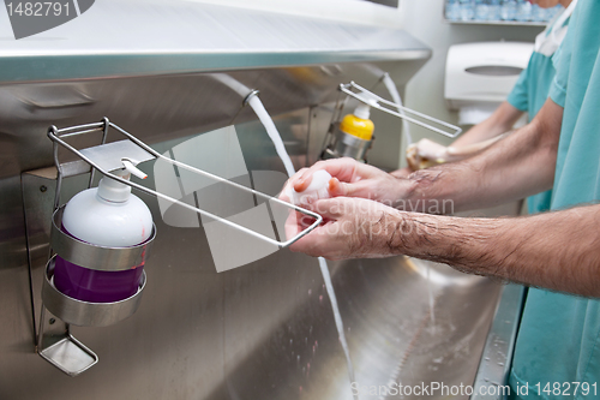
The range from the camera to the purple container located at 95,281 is 83.1 centimetres.
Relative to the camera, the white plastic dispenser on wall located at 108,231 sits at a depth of 80.0 centimetres.
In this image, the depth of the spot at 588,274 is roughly 90.8 centimetres.
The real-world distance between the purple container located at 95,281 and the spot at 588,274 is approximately 59.6 centimetres.
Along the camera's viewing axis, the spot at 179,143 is 113.2 centimetres out.
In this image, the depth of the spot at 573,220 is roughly 94.9 centimetres.
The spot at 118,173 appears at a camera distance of 82.3 centimetres.
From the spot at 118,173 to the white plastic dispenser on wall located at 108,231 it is 6.8 centimetres.
